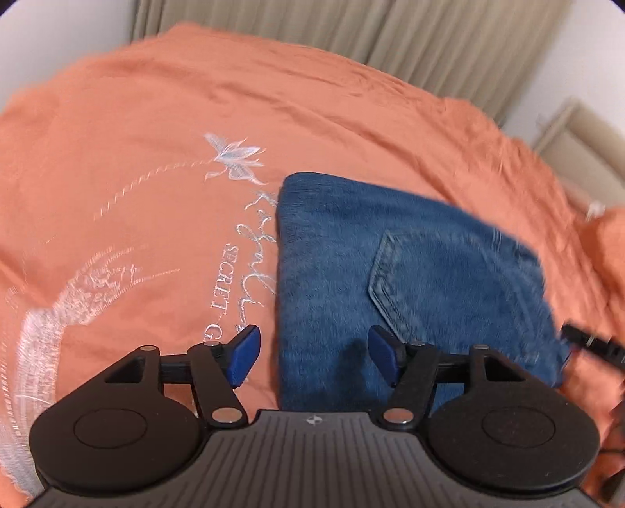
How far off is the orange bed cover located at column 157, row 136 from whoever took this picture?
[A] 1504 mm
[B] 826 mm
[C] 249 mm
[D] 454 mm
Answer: C
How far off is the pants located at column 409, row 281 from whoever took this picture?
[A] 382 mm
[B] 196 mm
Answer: B
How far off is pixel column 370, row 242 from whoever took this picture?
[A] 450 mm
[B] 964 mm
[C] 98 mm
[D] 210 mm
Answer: D
